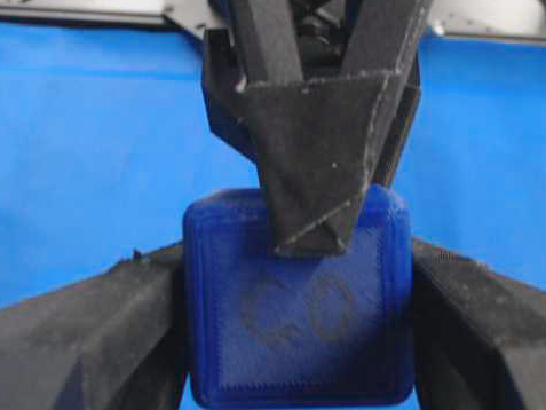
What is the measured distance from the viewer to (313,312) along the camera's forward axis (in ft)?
0.412

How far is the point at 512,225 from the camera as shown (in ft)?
1.720

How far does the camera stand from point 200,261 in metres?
0.122

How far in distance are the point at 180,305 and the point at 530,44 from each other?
58.7 centimetres

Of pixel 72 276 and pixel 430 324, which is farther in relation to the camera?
pixel 72 276

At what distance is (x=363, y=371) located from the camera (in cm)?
12.5

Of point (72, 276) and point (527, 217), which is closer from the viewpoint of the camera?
point (72, 276)

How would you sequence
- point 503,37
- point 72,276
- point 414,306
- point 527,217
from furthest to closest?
point 503,37 → point 527,217 → point 72,276 → point 414,306

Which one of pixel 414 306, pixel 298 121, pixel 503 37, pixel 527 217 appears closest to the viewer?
pixel 298 121

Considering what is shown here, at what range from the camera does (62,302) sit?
112 mm

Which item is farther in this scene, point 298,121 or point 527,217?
point 527,217

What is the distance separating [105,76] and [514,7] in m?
0.409

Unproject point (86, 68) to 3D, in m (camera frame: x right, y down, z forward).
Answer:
(-0.158, -0.116, 0.622)

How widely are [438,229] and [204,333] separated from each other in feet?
1.370

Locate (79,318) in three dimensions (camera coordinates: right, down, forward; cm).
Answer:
(-2.8, 1.6, 10.4)

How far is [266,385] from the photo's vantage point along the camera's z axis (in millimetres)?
126

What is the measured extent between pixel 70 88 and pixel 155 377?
50.8 centimetres

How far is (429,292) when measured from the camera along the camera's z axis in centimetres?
12.3

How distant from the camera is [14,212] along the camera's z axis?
1.678ft

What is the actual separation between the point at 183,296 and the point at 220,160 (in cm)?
42.4

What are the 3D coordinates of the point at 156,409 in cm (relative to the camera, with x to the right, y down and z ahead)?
(-2.1, 3.7, 13.0)

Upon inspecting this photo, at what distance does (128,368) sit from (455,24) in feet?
2.138

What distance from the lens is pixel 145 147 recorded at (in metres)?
0.561
